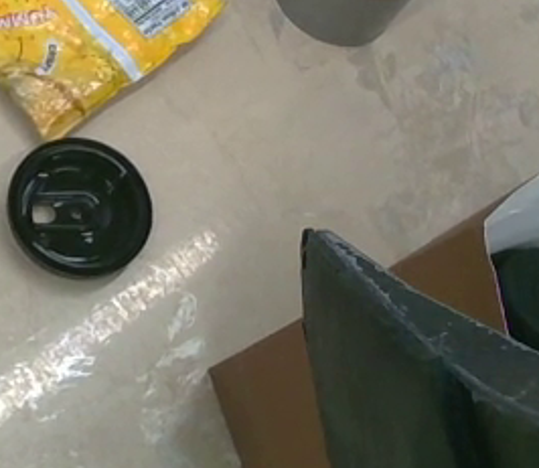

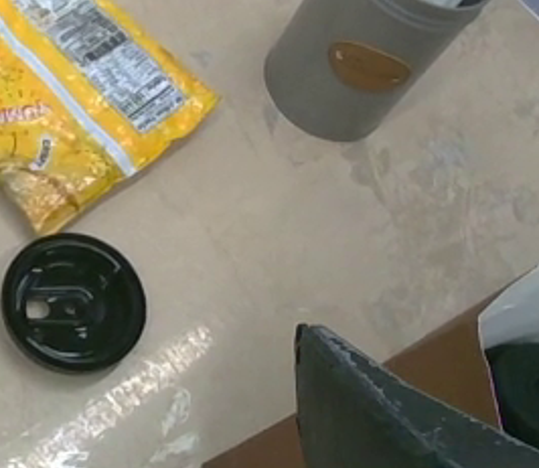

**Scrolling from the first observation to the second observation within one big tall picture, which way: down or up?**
up

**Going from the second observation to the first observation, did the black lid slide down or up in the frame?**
up

